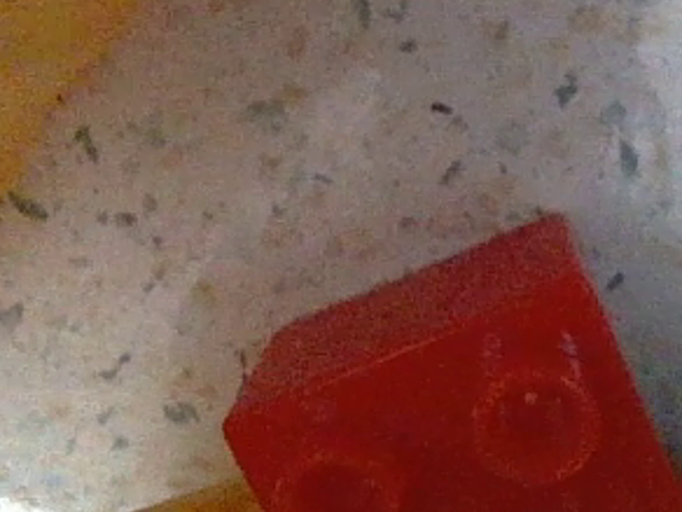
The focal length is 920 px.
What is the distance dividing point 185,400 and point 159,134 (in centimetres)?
2.7

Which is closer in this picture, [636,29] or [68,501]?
[636,29]

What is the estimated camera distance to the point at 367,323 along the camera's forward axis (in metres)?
0.08

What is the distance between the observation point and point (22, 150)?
9.1 centimetres

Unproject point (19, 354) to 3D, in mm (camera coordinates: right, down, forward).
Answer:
(-31, 9, 99)

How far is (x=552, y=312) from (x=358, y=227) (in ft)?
0.08

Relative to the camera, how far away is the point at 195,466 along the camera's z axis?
0.10m

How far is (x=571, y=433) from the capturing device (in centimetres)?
7.0

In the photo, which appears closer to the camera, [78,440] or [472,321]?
[472,321]

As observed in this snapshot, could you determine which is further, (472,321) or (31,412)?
(31,412)

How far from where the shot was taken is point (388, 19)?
0.08 meters

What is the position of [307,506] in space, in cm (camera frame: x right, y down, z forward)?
(-0.2, 1.9, 7.5)

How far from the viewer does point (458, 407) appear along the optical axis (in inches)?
2.87

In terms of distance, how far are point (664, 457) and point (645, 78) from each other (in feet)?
0.11

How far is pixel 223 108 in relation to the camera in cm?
8.8

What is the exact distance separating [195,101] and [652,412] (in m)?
0.05

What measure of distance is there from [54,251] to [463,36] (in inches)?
1.78

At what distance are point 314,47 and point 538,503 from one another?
0.04 metres

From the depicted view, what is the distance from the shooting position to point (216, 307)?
9.4 cm

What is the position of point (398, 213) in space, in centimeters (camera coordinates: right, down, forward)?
(0.6, -0.4, 8.8)

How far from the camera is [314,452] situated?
2.90 inches
